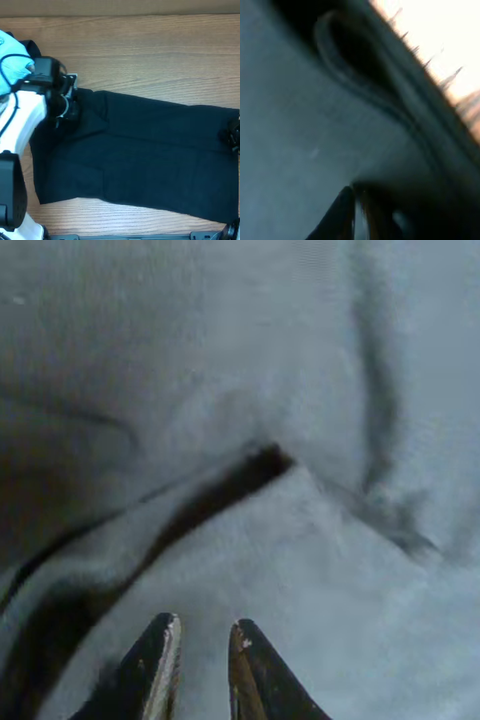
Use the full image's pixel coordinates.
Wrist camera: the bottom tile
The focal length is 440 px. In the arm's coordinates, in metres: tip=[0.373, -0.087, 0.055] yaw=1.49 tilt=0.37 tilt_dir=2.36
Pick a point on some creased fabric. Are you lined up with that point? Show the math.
Creased fabric: at (421, 400)
Spot straight below the gripper: (165, 547)
Offset right in the image ≈ 0.104 m
Offset up in the image ≈ 0.053 m
Image right, in the arm's axes = (cos(yaw), sin(yaw)) = (cos(1.49), sin(1.49)) = (0.081, 0.997)
Image up, in the arm's axes = (-sin(yaw), cos(yaw)) = (-0.997, 0.081)
Move = offset right × image right + offset up × image up = 0.104 × (0.081, 0.997) + 0.053 × (-0.997, 0.081) = (-0.044, 0.108) m
Target = tip + move = (0.373, -0.087) + (-0.044, 0.108) = (0.329, 0.021) m
Distance to move = √((-0.044)² + 0.108²) = 0.117 m
Lined up (within 0.02 m)? 0.117 ≥ 0.02, so no
